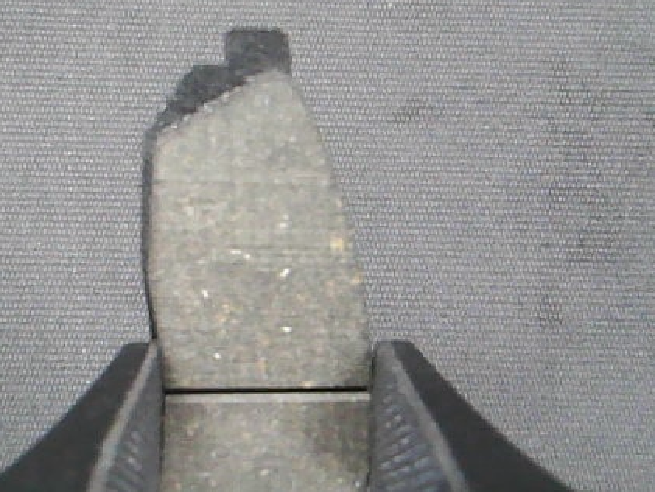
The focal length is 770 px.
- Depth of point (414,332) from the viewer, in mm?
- roughly 275mm
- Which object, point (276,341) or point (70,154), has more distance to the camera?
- point (70,154)
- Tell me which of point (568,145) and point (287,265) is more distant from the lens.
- point (568,145)
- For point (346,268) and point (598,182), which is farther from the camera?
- point (598,182)
